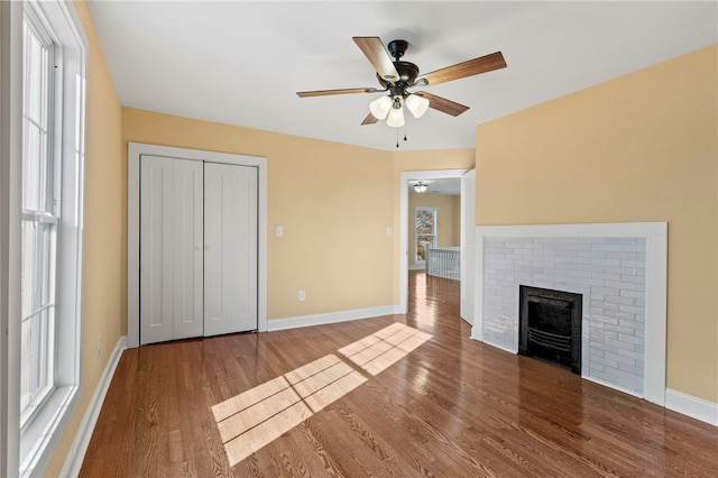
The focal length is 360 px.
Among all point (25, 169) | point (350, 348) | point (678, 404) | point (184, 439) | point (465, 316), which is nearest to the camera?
point (25, 169)

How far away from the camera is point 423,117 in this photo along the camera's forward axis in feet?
11.9

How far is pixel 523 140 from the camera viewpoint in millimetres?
3463

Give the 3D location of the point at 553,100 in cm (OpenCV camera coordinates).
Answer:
(173, -123, 316)

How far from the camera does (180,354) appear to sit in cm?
337

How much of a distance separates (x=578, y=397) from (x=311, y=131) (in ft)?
11.9

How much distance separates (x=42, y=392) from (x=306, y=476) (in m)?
1.27

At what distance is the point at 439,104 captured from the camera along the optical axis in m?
2.58

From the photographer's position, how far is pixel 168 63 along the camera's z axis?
2.58 meters

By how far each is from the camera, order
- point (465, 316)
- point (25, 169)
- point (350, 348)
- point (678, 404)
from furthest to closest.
point (465, 316) > point (350, 348) > point (678, 404) > point (25, 169)

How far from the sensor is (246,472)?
174 cm

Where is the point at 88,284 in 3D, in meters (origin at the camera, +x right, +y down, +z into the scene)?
(-1.54, 0.26, 2.02)

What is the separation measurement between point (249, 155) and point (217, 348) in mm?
2128

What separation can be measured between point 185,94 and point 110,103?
0.58 meters

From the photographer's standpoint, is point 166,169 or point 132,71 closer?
point 132,71

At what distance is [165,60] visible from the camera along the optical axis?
8.30 feet

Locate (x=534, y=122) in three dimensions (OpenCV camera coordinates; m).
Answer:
(1.65, -1.09, 3.35)

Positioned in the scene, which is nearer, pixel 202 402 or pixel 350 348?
pixel 202 402

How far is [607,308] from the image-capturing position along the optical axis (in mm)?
2824

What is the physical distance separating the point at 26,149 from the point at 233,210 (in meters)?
2.54

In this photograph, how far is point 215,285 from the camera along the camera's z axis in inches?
155

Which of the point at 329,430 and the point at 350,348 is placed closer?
the point at 329,430

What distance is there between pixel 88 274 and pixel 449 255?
8337 millimetres
